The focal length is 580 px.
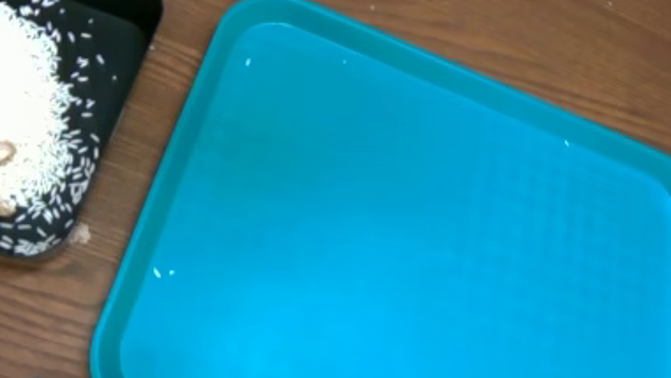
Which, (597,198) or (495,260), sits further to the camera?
(597,198)

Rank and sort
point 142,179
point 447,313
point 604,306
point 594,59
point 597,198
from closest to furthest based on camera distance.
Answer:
point 142,179, point 447,313, point 604,306, point 597,198, point 594,59

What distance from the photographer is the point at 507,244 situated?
1.359 feet

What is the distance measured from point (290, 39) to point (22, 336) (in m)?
0.255

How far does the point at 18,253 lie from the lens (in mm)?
316

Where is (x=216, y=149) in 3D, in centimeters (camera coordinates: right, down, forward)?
(-7.7, -2.5, 37.2)

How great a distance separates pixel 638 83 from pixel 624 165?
0.298 ft

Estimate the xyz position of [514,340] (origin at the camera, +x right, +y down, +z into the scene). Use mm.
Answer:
(123, 104, 391)

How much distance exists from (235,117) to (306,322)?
5.58 inches

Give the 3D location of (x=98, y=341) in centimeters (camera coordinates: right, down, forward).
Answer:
(-12.5, 8.1, 29.9)

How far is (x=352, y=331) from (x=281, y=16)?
224 mm

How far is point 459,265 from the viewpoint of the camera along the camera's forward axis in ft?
1.303

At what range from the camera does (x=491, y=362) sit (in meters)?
0.380

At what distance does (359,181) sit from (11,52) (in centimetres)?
23.2

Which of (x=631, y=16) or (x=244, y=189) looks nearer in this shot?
(x=244, y=189)

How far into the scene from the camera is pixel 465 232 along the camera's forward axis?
40.7 cm

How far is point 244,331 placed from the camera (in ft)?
1.116

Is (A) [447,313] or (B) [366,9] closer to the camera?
(A) [447,313]

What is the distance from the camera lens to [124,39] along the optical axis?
1.236 feet

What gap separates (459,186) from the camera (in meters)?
0.417

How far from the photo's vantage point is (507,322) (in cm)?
39.4

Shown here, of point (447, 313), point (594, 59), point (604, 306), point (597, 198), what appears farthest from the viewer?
point (594, 59)

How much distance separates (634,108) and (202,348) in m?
0.414
